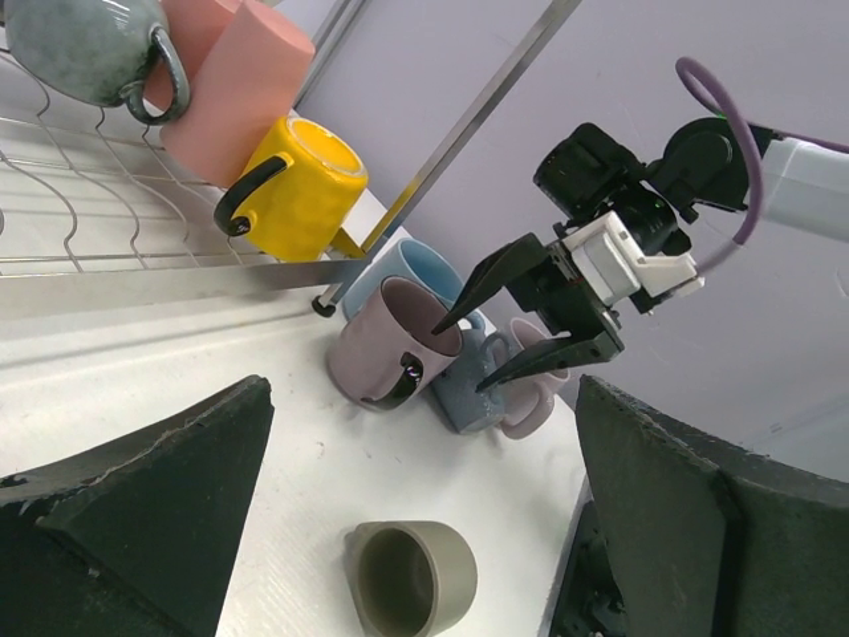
Query: Distance from the end of the fingers to the yellow glazed ceramic mug, please. I need it in inches. Reply in plain English.
Result: The yellow glazed ceramic mug sits 10.7 inches from the gripper's fingertips.
